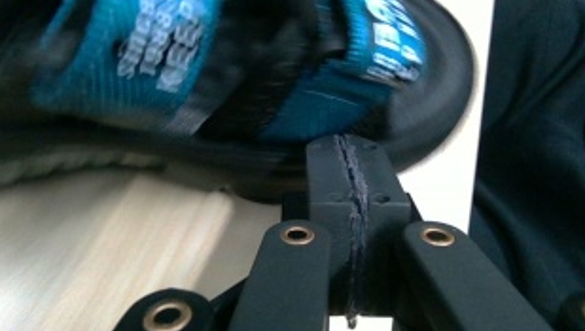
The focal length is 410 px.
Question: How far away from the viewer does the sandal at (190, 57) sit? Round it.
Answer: 0.09 m

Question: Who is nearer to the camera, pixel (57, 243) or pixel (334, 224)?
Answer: pixel (334, 224)

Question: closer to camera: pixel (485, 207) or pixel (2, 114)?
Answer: pixel (2, 114)

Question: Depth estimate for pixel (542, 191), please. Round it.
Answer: 0.25 m

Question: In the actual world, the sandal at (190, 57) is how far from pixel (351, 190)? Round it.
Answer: 0.05 m

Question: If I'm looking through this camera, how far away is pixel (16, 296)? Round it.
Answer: 0.11 m

